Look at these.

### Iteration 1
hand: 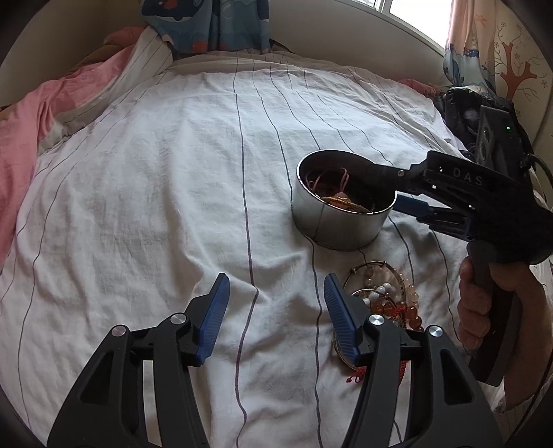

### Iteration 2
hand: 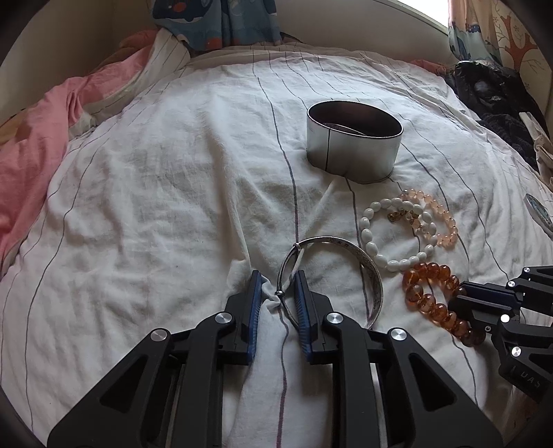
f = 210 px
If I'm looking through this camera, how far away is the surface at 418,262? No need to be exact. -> 125 mm.
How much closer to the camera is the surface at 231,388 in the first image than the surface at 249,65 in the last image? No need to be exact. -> 437 mm.
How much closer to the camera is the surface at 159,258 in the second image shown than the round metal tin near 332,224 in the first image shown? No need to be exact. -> 46 mm.
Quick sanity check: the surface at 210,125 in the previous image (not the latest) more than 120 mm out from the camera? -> Yes.
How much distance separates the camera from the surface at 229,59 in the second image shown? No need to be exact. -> 549 mm.
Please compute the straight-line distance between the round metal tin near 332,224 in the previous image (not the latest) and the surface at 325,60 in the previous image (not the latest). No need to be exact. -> 1008 mm.
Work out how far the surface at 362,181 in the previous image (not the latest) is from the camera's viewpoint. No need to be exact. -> 199 mm.
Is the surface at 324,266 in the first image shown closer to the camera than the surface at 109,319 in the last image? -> No.
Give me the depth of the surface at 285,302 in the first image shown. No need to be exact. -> 142 mm.
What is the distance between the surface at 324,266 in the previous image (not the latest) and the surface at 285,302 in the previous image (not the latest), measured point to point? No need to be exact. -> 46 mm.
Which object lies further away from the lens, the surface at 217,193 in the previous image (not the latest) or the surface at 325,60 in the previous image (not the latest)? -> The surface at 325,60 in the previous image (not the latest).
